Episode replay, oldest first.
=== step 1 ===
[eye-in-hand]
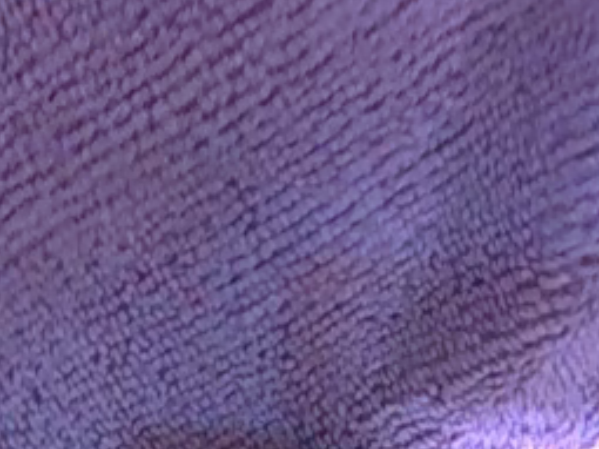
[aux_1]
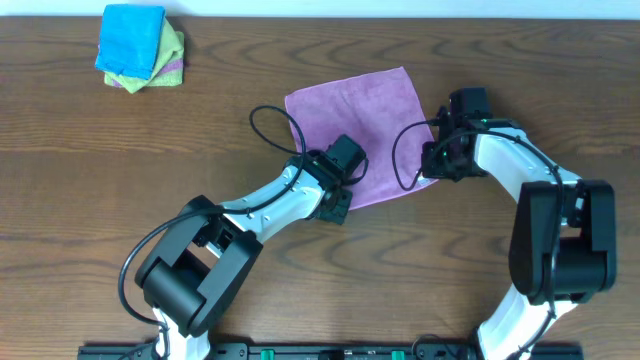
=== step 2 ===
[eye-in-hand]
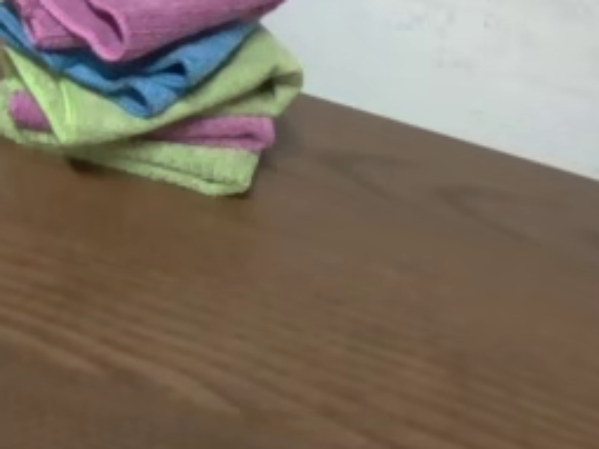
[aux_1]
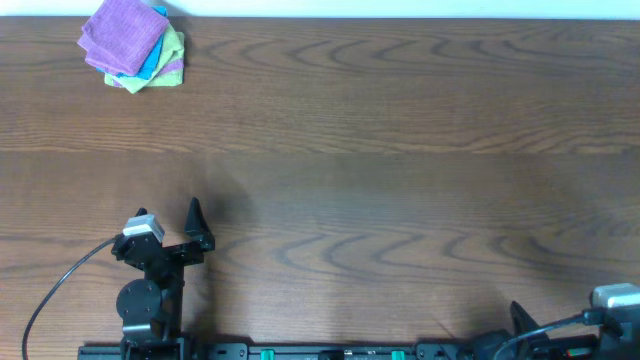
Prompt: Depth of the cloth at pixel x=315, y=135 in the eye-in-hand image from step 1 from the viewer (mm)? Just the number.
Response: 84

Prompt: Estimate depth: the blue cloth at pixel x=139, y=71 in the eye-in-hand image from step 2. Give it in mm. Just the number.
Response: 422

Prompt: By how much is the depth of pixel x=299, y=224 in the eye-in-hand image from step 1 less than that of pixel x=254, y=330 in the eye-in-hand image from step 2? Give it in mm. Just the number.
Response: 286

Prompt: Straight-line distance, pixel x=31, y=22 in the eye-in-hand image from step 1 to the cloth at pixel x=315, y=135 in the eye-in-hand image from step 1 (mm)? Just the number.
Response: 32

